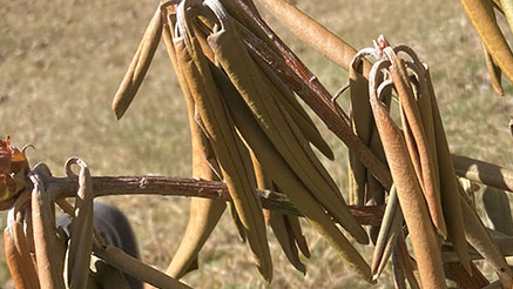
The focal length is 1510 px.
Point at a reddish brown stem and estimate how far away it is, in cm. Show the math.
Pixel: (189, 190)
Endpoints: (48, 179), (382, 209)
Size in pixels = sqrt((382 - 48)^2 + (209 - 179)^2) = 335 px
Physical size: about 17.0 cm
Distance = focal length * physical size / size in pixels = 1510 * 17.0 / 335 = 76.6 cm
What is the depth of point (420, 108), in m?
0.725
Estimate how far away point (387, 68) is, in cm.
72.7
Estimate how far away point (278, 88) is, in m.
0.795
